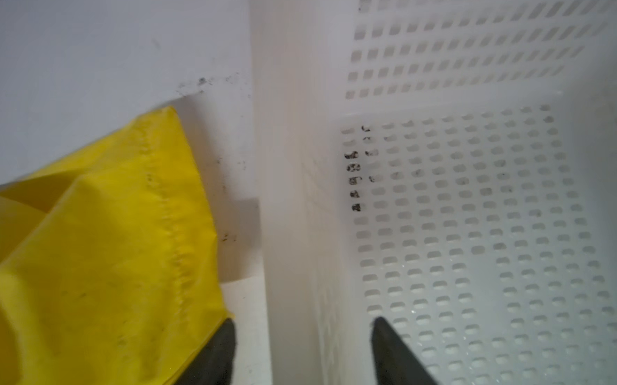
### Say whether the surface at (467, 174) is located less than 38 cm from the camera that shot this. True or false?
True.

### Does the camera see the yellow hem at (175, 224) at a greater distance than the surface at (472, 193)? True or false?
False.

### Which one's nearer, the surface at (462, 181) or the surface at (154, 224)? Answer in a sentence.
Depth-wise, of the surface at (462, 181) and the surface at (154, 224), the nearer is the surface at (154, 224).

